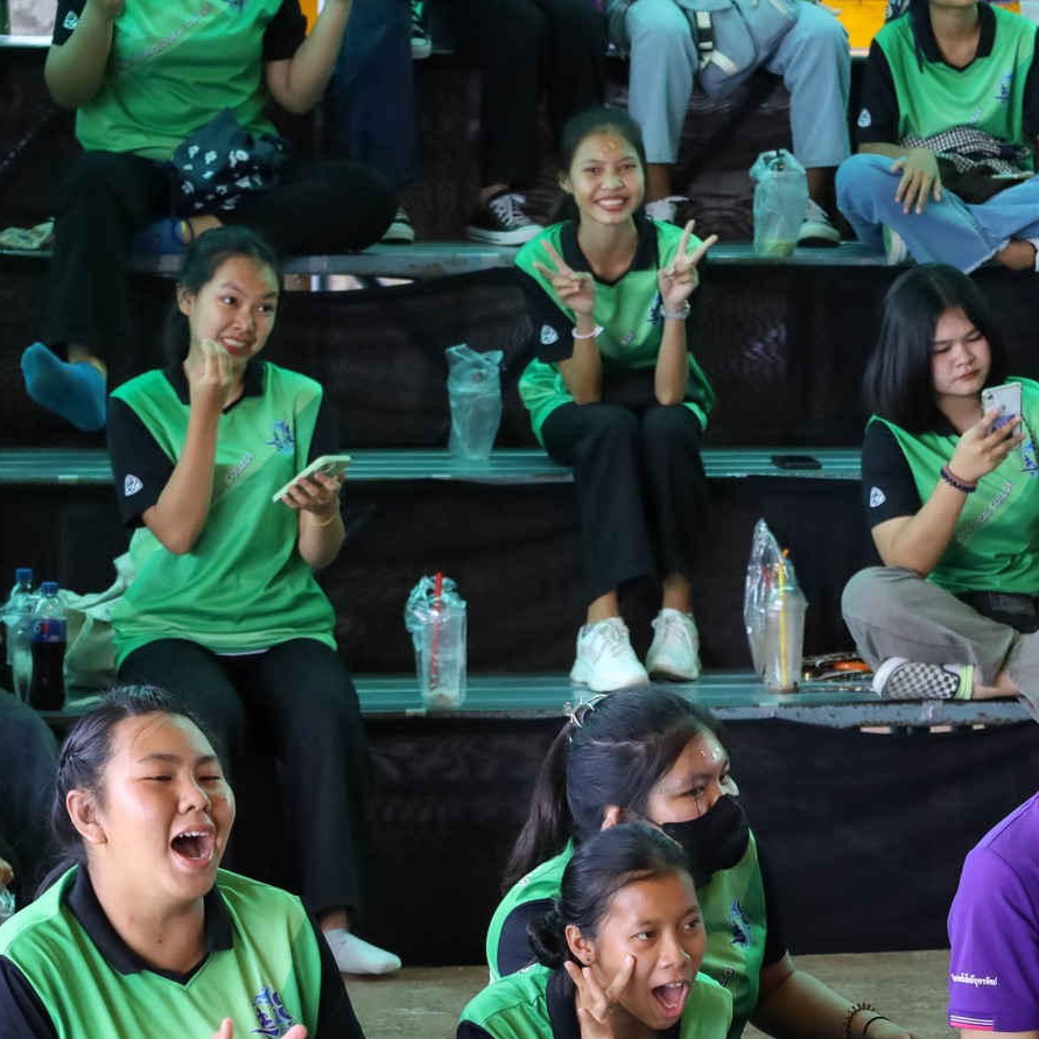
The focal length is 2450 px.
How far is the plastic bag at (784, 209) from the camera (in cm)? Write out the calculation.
Endpoints: (780, 148), (785, 256)
Real size ≈ 29.7 cm
Size in the image = √((785 - 780)² + (256 - 148)²) = 108 px
Depth = focal length · real size / size in the image = 2450 · 29.7 / 108 = 673.8 cm
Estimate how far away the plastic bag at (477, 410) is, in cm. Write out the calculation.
Endpoints: (466, 344), (466, 462)
Real size ≈ 30.3 cm
Size in the image = 462 - 344 = 118 px
Depth = focal length · real size / size in the image = 2450 · 30.3 / 118 = 629.1 cm
